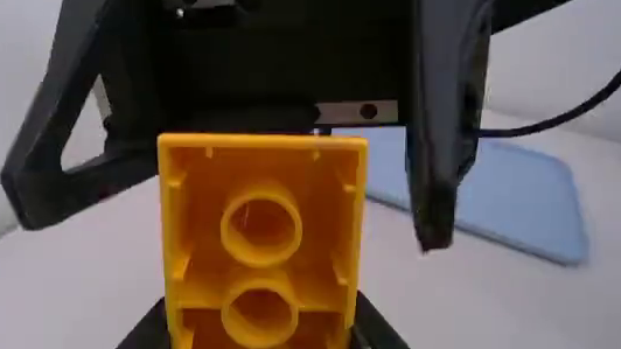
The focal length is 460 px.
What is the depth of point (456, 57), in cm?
9.0
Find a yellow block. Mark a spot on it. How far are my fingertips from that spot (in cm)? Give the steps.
Where the fingertips would meet: pixel (261, 316), depth ≈ 9.5 cm
Yellow block: pixel (263, 210), depth ≈ 7.8 cm
Forward = object depth - fingertip depth = 7.8 - 9.5 = -1.7 cm
Right of the fingertips ≈ 0.0 cm
Down from the fingertips ≈ -2.4 cm
Total distance = √(forward² + right² + down²) = √((-1.7)² + 0.0² + (-2.4)²) = 2.9 cm
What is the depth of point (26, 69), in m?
0.443
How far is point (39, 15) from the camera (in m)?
0.439
